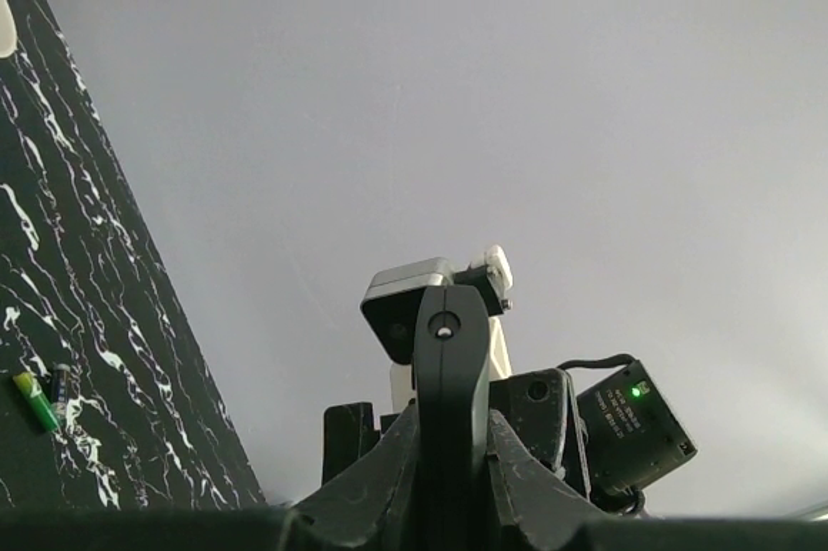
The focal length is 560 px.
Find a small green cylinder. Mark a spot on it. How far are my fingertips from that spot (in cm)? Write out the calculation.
Where the fingertips would meet: pixel (451, 420), depth ≈ 14.9 cm
Small green cylinder: pixel (26, 384), depth ≈ 36.7 cm
Ahead = object depth - fingertip depth = 36.7 - 14.9 = 21.8 cm
Right of the fingertips ≈ -28.7 cm
Down from the fingertips ≈ 0.5 cm
Straight-line distance = √(ahead² + right² + down²) = √(21.8² + (-28.7)² + 0.5²) = 36.0 cm
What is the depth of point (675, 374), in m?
0.80
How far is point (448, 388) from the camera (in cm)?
9.5
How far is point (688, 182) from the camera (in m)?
0.74
